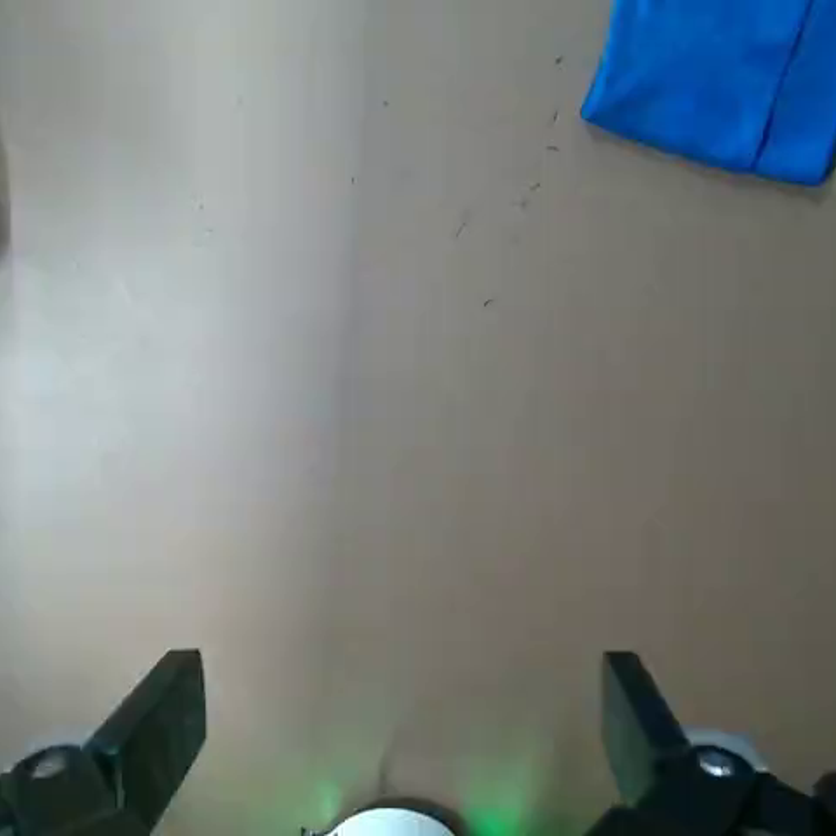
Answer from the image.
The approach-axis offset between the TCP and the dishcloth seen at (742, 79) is 0.315 metres.
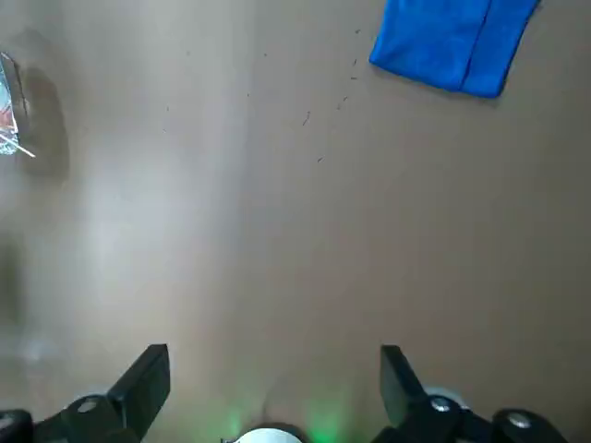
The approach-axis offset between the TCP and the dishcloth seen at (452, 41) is 0.315 metres.
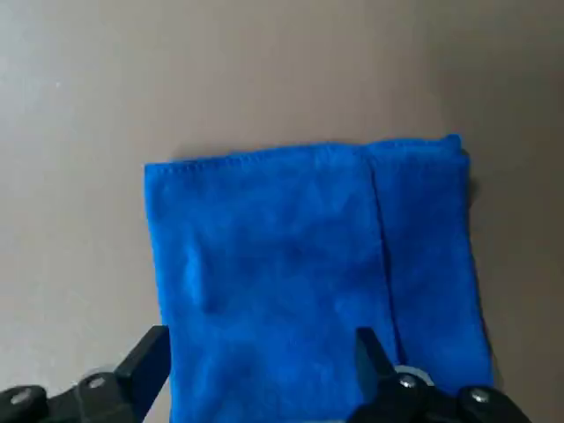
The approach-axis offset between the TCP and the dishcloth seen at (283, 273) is 0.021 metres.
